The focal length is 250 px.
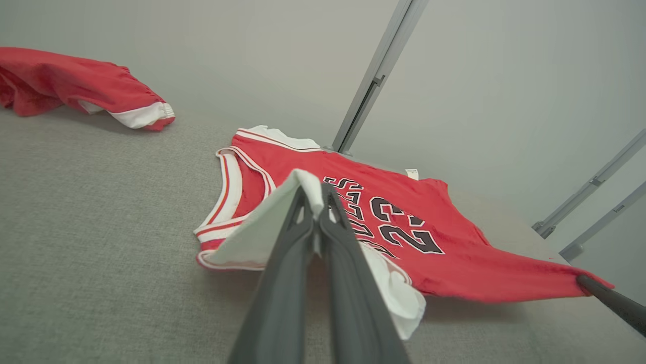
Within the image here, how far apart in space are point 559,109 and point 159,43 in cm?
126.1

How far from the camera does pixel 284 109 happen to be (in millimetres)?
742

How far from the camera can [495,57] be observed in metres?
0.709

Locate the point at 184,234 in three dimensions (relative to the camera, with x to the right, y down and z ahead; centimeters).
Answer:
(-13.0, 5.7, 23.0)

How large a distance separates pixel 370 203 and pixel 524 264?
0.657 feet

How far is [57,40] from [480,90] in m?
1.178

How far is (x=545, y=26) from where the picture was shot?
666 millimetres

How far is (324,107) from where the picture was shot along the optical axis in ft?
2.469

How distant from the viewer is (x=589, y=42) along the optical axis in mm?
695

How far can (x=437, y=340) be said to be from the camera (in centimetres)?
24.3

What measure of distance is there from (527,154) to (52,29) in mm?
1522

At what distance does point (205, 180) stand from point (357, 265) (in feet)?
0.894

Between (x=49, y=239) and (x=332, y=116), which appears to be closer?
(x=49, y=239)

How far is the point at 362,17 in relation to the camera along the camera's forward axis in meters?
0.625

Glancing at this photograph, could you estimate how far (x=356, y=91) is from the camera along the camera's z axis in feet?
2.407

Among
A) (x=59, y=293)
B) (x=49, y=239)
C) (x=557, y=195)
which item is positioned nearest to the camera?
(x=59, y=293)

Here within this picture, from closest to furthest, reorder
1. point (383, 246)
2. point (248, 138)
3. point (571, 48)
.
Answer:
1. point (383, 246)
2. point (248, 138)
3. point (571, 48)

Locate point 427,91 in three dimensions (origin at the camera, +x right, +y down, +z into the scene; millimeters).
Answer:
(325, -257, 756)

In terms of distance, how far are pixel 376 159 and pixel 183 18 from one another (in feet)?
2.231

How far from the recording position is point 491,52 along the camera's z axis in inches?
27.57

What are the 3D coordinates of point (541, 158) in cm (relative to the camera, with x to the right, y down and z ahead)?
(86.0, -6.4, 94.1)

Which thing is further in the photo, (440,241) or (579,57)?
(579,57)
